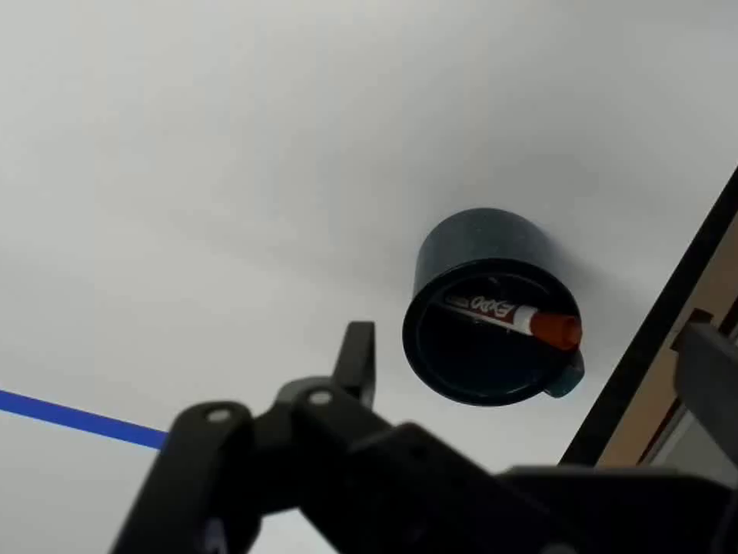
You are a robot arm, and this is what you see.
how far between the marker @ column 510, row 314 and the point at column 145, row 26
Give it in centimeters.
27.8
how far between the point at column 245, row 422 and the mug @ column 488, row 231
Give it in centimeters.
25.8
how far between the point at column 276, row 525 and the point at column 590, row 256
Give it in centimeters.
40.3
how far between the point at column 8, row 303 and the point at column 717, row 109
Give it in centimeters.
52.6
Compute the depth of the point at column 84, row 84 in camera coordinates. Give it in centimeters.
37.5
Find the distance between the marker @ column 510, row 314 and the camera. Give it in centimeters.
32.4
